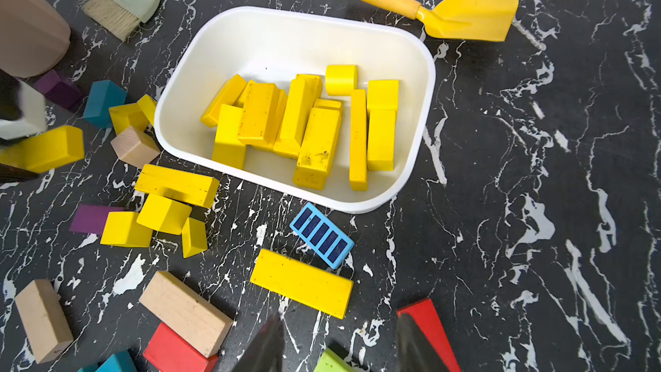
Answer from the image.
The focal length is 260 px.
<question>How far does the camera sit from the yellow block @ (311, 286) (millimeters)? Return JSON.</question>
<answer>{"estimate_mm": 227}</answer>
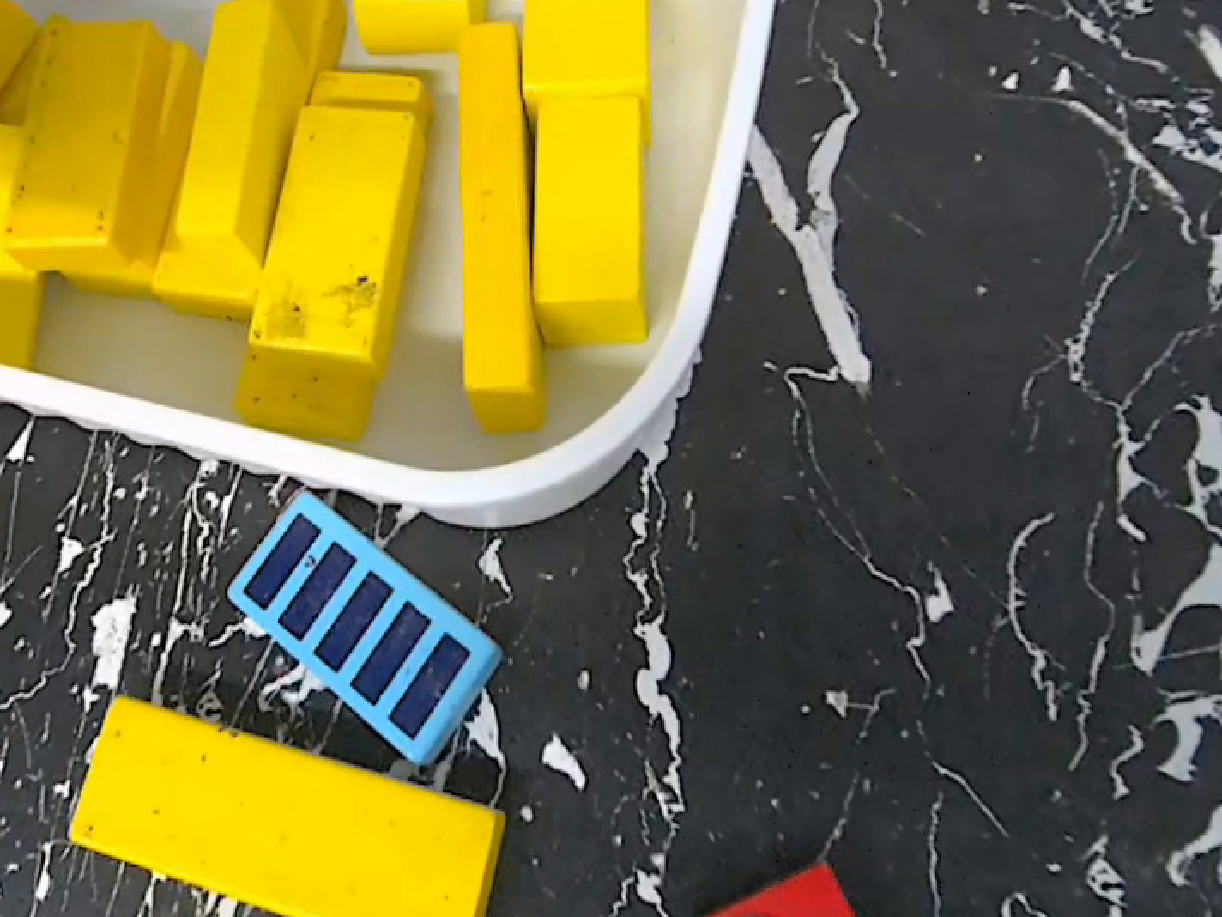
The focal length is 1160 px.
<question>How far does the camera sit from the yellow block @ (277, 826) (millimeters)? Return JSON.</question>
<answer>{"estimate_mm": 243}</answer>
